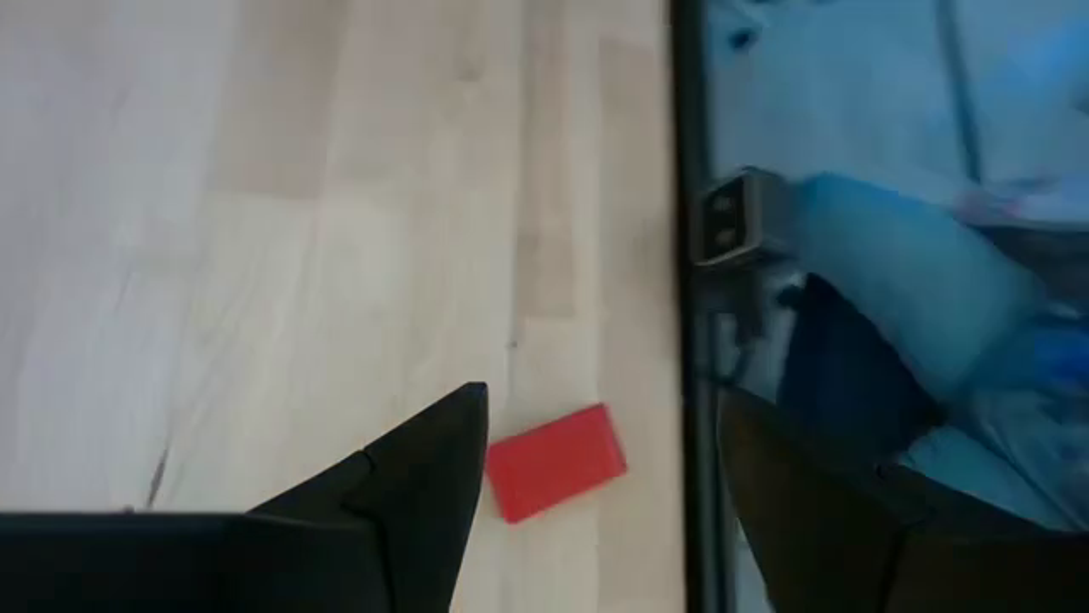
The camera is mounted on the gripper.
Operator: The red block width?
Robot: 3.5 centimetres.
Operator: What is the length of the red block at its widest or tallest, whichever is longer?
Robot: 6.3 centimetres.
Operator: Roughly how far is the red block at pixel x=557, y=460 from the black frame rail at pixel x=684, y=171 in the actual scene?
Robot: 18.4 centimetres.
